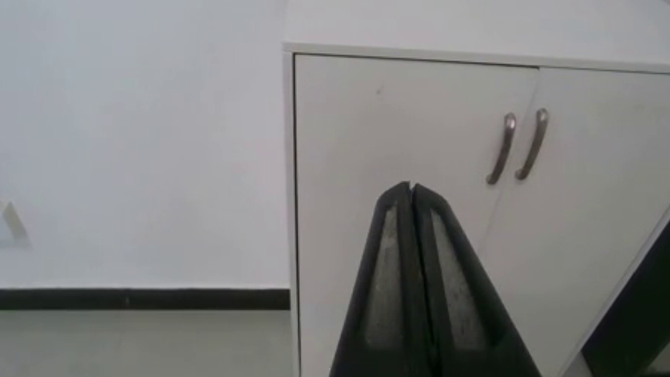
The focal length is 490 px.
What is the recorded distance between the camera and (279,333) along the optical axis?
0.992 m

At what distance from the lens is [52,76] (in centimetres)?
71.3

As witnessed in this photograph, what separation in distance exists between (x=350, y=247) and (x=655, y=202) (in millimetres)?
370

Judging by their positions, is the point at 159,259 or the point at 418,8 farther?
the point at 159,259

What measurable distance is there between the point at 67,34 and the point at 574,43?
2.057ft

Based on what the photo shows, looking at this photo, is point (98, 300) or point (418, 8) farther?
point (98, 300)

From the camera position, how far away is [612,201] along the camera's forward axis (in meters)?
0.544

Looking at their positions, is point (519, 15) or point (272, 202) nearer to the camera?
point (519, 15)

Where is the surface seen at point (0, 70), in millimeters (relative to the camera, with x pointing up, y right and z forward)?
(160, -458, 708)

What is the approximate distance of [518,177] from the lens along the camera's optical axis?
0.509m

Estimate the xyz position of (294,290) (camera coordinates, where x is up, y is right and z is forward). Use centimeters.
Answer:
(-12.8, -5.0, 60.7)

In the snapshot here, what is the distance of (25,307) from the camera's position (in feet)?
3.310

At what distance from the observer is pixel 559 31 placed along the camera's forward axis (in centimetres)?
48.0

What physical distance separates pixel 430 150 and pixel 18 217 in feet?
2.486

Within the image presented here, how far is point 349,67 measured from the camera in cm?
42.4

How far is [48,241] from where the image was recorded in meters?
0.906

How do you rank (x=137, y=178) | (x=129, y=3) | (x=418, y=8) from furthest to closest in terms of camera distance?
1. (x=137, y=178)
2. (x=129, y=3)
3. (x=418, y=8)

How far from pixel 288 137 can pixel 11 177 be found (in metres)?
0.601

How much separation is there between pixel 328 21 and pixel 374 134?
0.110 metres

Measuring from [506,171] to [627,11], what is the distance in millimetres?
254

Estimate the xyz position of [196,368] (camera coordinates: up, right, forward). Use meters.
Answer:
(-0.349, -0.267, 0.934)

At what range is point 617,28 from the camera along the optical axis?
50.2 centimetres

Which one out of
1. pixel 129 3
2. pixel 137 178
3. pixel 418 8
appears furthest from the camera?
pixel 137 178
